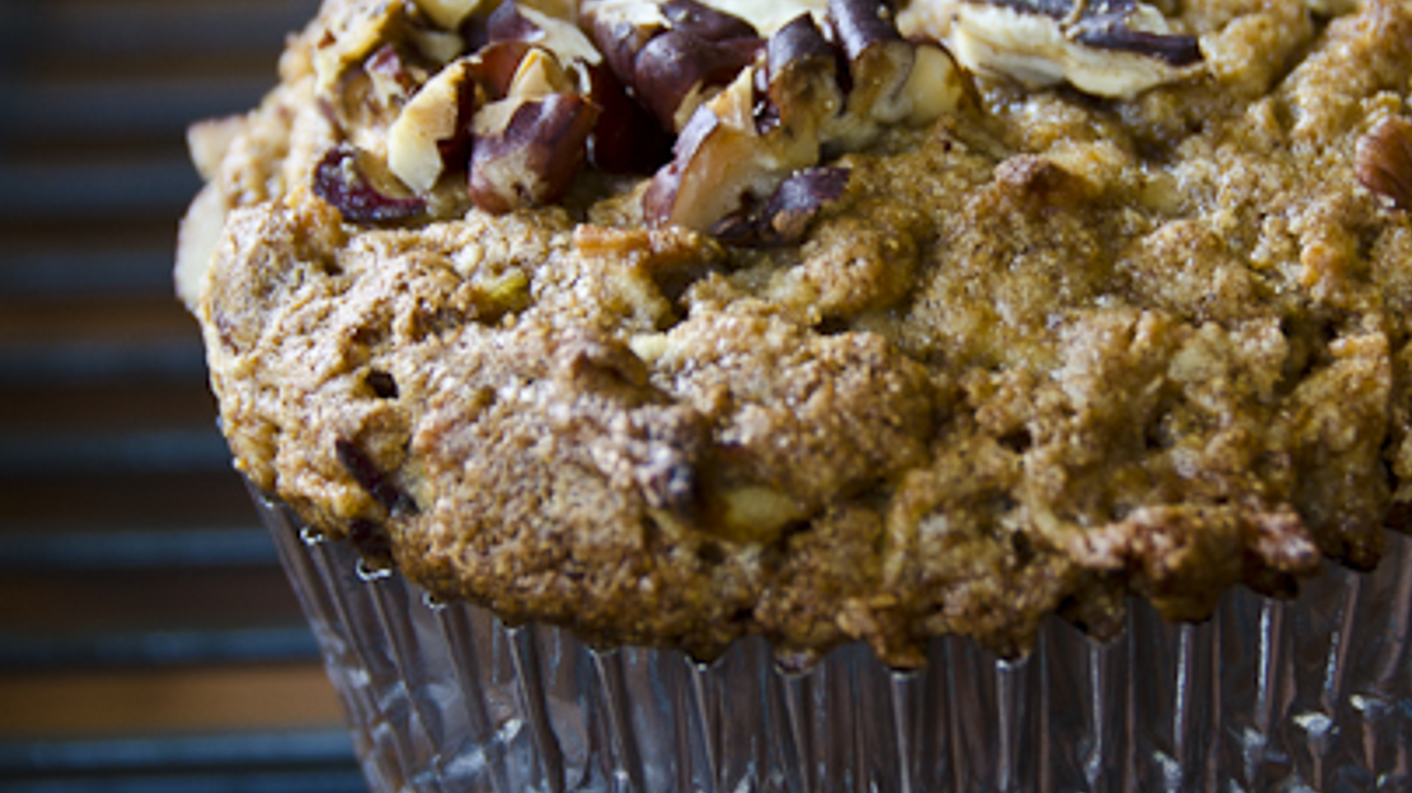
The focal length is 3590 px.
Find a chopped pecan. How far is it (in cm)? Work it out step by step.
Pixel: (802, 117)
Endpoints: (648, 221), (906, 40)
Size in pixels = sqrt((906 - 648)**2 + (221 - 40)**2) = 315 px
Real size ~ 1.7 cm
Depth = focal length * real size / size in pixels = 3590 * 1.7 / 315 = 19.4 cm
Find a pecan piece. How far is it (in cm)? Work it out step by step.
Pixel: (1064, 26)
Endpoints: (966, 1), (1200, 57)
Size in pixels = sqrt((1200 - 966)**2 + (57 - 1)**2) = 241 px
Real size ~ 1.3 cm
Depth = focal length * real size / size in pixels = 3590 * 1.3 / 241 = 19.4 cm
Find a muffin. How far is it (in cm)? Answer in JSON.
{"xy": [913, 382], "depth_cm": 18.5}
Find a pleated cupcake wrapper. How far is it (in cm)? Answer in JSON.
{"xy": [924, 752], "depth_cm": 19.0}
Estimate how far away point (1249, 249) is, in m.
0.19
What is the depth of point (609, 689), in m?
0.19
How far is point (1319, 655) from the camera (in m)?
0.19
